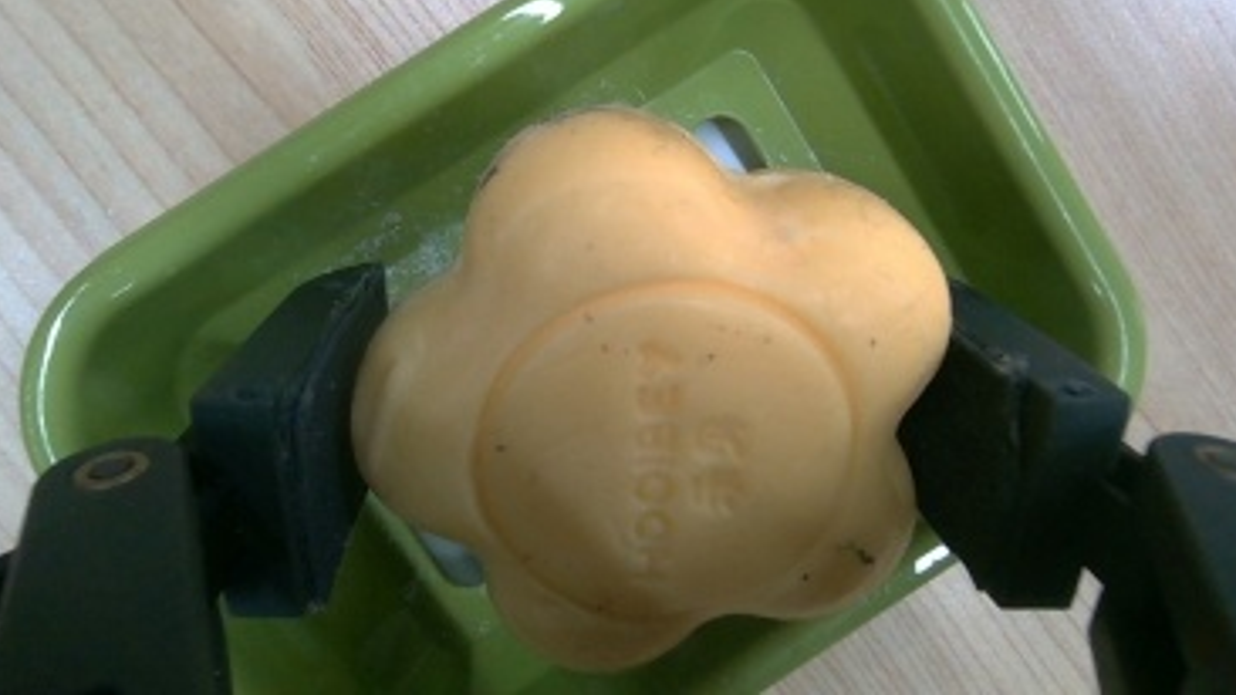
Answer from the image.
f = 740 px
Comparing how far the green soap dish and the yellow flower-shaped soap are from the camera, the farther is the green soap dish.
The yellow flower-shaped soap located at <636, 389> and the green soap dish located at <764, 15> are 0.072 meters apart.
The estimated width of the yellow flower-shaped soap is 0.053 meters.
